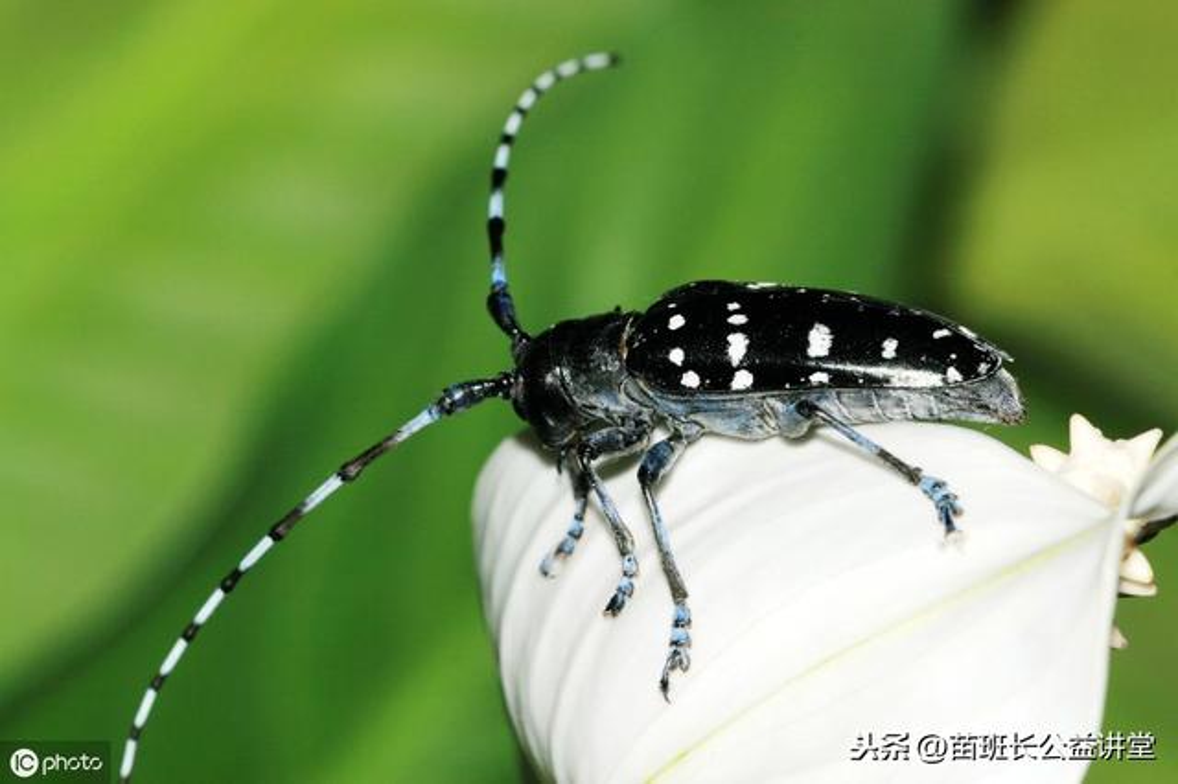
Input: depth from camera for the longhorn beetle located at (x=687, y=392)
a. 4.7 centimeters
b. 7.6 centimeters
c. 12.3 centimeters
Output: c.
